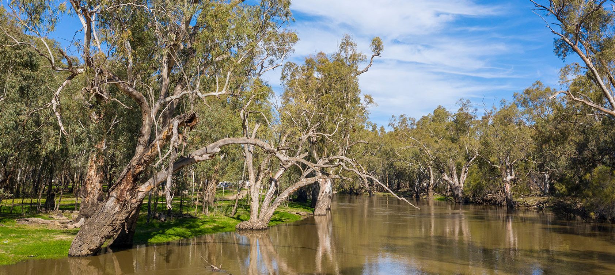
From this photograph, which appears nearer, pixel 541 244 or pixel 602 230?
pixel 541 244

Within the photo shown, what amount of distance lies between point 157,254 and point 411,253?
35.4 feet

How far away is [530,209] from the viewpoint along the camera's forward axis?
40.8m

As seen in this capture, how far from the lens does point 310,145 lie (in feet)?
111

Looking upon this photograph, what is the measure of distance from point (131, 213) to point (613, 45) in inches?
1089

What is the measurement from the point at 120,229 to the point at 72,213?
12811 mm

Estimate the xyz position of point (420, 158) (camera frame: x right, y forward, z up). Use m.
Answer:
(18.35, 64.75, -3.39)

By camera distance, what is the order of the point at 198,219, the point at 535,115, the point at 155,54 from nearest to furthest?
the point at 155,54, the point at 198,219, the point at 535,115

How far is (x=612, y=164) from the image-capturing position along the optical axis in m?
29.1

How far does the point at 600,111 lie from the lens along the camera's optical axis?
27.0 metres

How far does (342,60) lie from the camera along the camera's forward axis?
39312 mm

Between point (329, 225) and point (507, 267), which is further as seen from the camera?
point (329, 225)

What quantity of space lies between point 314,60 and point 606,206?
2599 centimetres

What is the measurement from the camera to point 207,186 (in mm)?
31203

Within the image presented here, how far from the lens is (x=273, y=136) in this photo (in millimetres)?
28375

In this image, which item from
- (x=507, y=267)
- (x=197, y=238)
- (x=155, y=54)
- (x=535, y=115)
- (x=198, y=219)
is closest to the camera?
(x=507, y=267)

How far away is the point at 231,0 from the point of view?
18.1 metres

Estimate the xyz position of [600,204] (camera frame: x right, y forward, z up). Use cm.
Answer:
(1992, 2708, -454)

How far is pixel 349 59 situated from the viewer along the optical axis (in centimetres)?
3919

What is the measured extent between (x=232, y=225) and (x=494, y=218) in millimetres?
21166

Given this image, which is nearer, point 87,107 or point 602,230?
point 87,107

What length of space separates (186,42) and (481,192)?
143 feet

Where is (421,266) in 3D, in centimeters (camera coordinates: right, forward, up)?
(423, 1472, -477)
